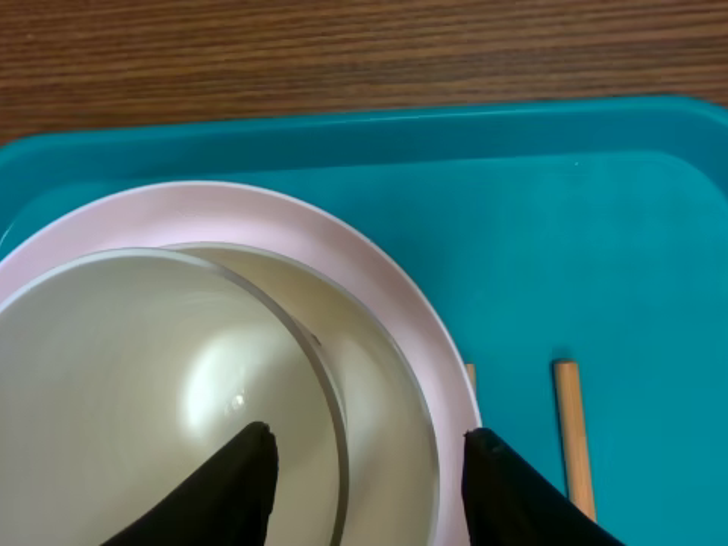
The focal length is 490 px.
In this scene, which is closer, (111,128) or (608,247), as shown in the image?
(608,247)

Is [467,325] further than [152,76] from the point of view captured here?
No

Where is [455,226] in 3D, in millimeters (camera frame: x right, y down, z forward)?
(33, -16, 175)

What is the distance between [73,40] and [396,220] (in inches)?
5.87

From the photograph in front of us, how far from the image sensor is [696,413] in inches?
6.39

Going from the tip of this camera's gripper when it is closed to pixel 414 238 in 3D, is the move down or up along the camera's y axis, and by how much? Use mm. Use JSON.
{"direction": "up", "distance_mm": 46}

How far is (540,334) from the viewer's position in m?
0.168

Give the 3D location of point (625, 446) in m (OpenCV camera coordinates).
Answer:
(0.088, 0.058, 0.163)

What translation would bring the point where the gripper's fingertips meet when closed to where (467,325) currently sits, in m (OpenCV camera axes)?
(0.036, -0.016, 0.076)

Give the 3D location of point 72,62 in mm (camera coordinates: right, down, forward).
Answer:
(-116, -83, 196)

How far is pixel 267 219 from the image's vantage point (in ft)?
0.523

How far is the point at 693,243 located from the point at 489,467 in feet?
0.453

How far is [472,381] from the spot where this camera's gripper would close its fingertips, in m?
0.079

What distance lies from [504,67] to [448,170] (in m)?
0.046

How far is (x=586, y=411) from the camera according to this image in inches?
6.48

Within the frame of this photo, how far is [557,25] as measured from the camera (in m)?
0.184

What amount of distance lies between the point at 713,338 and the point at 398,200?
118 mm

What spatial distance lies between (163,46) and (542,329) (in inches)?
7.06

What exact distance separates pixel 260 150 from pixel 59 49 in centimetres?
9.9

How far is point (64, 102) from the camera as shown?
19.4 centimetres

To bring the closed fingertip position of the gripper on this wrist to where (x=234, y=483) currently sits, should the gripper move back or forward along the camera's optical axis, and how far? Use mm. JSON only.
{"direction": "back", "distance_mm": 25}

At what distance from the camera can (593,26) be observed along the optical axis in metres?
0.183

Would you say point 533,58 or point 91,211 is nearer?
point 91,211

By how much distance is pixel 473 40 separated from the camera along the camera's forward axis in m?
0.185

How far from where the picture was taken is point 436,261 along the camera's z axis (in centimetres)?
17.4
